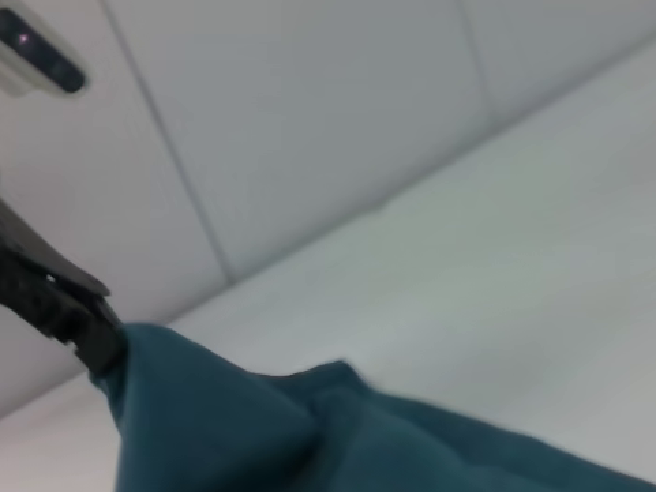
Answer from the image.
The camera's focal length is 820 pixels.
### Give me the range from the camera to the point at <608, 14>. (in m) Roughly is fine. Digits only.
0.95

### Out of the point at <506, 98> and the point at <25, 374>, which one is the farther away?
point at <506, 98>

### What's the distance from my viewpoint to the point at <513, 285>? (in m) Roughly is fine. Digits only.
0.59

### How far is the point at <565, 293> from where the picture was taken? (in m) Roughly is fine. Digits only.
0.55

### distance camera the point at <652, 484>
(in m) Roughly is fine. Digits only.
0.35

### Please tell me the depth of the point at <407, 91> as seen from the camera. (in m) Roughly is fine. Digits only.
0.87

